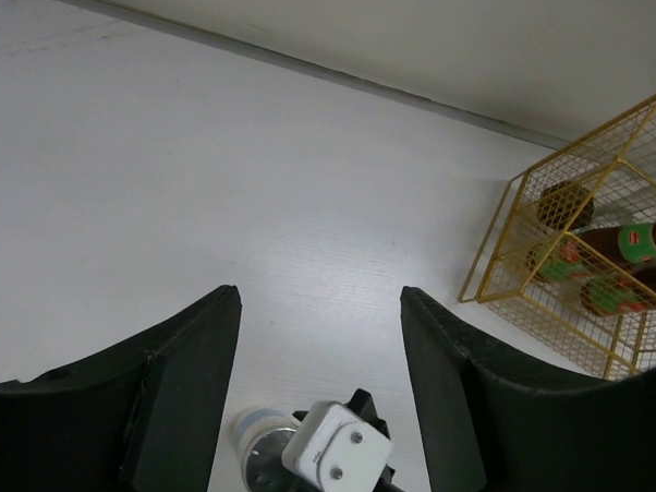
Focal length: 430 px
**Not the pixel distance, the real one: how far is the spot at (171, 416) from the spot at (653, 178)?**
about 22.8 inches

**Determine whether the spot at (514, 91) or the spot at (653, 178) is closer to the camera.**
the spot at (653, 178)

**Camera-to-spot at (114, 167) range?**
about 18.8 inches

